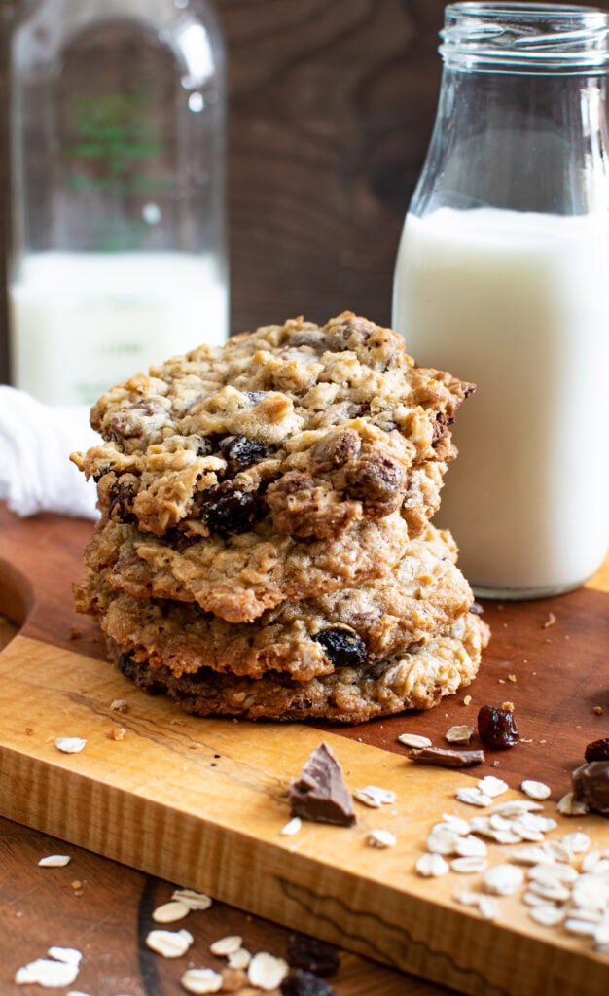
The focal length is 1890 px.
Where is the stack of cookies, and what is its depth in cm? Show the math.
Pixel: (282, 527)
Endpoints: (222, 347), (345, 721)
Size in pixels = √((345 − 222)² + (721 − 347)²) = 394 px
Real size ≈ 8.5 cm
Depth = focal length × real size ÷ size in pixels = 1890 × 8.5 ÷ 394 = 40.8 cm
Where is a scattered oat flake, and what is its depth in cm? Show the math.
Pixel: (47, 973)
Endpoints: (15, 976), (78, 972)
Size in pixels = √((78 − 15)² + (976 − 972)²) = 63 px
Real size ≈ 1.2 cm
Depth = focal length × real size ÷ size in pixels = 1890 × 1.2 ÷ 63 = 36.0 cm
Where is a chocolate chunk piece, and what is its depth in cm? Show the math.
Pixel: (322, 791)
Endpoints: (313, 751), (331, 823)
Size in pixels = √((331 − 313)² + (823 − 751)²) = 74 px
Real size ≈ 1.5 cm
Depth = focal length × real size ÷ size in pixels = 1890 × 1.5 ÷ 74 = 38.3 cm
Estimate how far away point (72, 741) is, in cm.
39.5
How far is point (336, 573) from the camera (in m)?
0.394
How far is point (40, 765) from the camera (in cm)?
38.8
